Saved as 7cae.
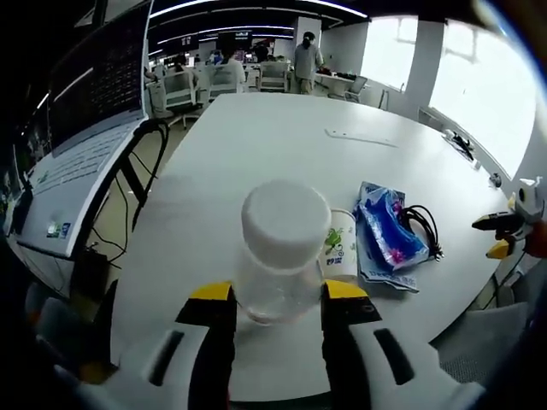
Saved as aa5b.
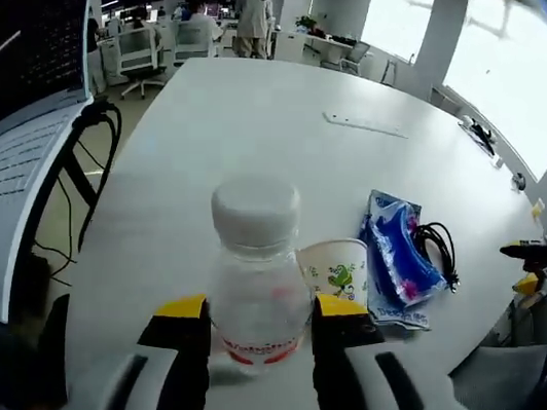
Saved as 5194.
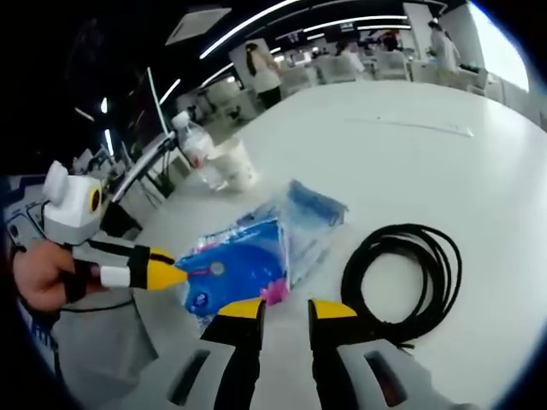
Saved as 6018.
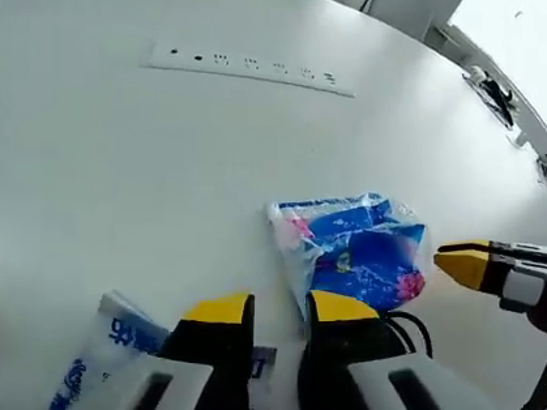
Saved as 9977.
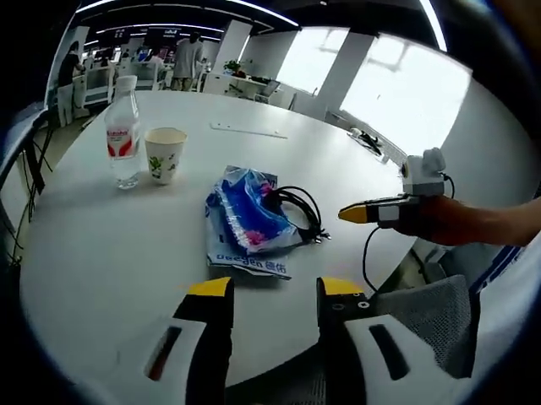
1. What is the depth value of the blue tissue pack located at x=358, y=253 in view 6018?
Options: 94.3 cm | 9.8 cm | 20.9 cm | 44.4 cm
20.9 cm
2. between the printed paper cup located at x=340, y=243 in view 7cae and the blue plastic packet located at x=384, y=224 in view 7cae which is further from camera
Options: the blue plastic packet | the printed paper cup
the blue plastic packet
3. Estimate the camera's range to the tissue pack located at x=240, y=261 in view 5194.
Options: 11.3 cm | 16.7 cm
16.7 cm
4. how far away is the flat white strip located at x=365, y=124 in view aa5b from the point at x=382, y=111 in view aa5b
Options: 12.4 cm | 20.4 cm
20.4 cm
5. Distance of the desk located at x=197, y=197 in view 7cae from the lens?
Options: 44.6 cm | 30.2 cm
30.2 cm
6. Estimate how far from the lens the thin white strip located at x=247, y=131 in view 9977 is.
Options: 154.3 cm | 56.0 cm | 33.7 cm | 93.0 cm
56.0 cm
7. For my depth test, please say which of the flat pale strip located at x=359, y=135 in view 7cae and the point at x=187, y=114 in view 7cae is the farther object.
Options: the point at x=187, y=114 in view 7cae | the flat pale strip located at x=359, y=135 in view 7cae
the point at x=187, y=114 in view 7cae
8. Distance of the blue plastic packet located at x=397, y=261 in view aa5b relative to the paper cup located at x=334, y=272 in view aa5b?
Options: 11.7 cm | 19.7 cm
11.7 cm
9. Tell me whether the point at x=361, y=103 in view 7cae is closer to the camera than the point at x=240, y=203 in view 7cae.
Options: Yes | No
No
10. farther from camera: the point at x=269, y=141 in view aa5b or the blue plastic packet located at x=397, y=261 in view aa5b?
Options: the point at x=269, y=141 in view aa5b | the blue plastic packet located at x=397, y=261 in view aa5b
the point at x=269, y=141 in view aa5b
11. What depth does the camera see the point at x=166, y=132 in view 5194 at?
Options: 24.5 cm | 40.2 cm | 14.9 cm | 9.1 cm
40.2 cm
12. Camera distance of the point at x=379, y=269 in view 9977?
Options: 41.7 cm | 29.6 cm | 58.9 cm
29.6 cm
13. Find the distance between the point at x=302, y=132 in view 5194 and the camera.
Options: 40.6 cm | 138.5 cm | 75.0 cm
40.6 cm
